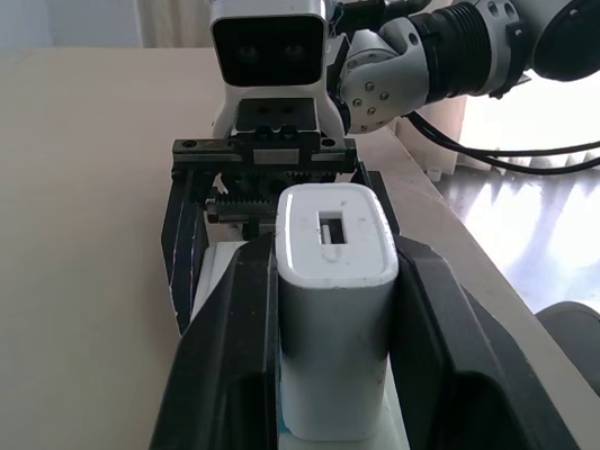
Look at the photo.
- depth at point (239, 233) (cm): 22.0
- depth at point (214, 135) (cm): 22.1
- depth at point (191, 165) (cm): 18.3
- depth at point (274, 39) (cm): 16.2
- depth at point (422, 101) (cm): 27.9
